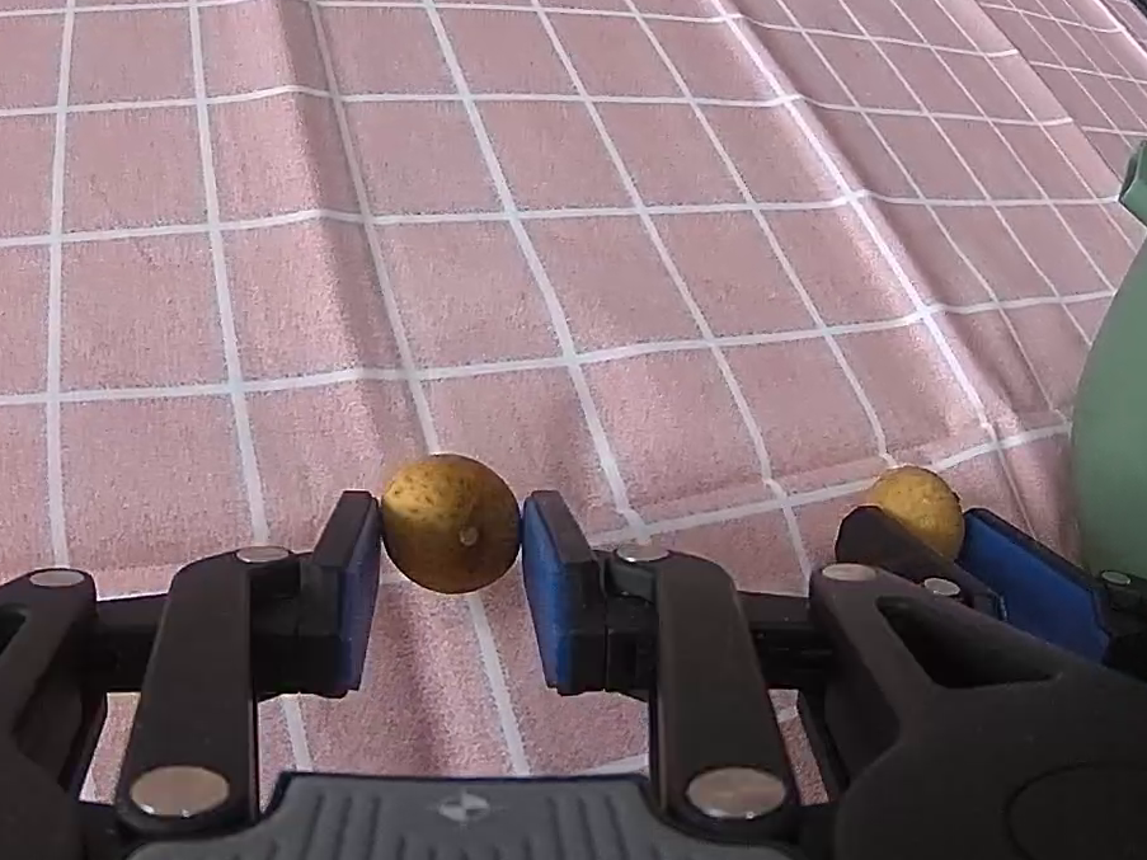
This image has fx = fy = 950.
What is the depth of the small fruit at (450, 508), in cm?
15.5
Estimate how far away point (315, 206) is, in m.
0.230
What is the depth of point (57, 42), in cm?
25.3
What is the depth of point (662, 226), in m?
0.258
